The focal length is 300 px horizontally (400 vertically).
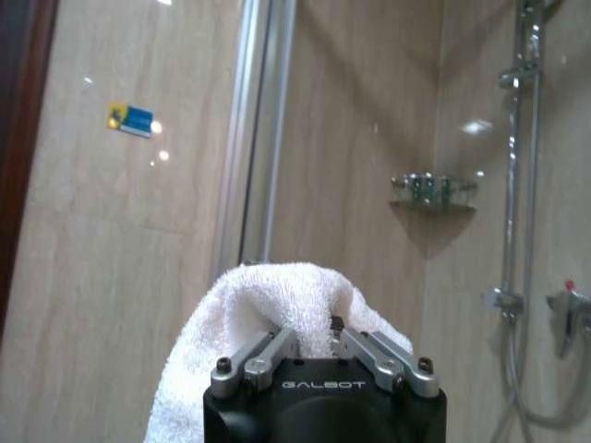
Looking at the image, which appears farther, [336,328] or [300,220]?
[300,220]

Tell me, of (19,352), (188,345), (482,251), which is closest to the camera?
(188,345)

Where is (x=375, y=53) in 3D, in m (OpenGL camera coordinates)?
(0.285, 0.524, -1.203)

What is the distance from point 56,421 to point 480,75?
158.9 cm

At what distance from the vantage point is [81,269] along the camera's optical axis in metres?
0.845

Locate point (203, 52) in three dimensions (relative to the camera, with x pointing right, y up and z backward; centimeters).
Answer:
(-33.2, 43.8, -98.7)

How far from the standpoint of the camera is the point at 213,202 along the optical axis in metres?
0.968

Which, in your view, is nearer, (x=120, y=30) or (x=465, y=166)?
(x=120, y=30)

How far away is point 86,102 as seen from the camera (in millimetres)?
871

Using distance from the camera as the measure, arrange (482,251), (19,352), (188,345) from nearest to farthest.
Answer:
(188,345) < (19,352) < (482,251)

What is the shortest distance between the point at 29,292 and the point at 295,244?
0.767 meters

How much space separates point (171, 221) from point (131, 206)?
11.7 cm

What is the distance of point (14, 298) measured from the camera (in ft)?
2.607

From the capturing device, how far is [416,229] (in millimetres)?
1219

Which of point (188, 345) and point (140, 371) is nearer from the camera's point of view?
point (188, 345)

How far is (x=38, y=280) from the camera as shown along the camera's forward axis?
2.666ft

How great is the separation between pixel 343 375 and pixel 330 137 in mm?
1032

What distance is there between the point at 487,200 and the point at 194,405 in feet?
3.595

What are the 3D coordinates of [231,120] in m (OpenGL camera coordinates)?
(-0.240, 0.269, -0.992)

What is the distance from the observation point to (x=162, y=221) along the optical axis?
0.918 metres

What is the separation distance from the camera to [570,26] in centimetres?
85.5

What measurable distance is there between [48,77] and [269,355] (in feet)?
3.475

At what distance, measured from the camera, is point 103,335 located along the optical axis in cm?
85.2
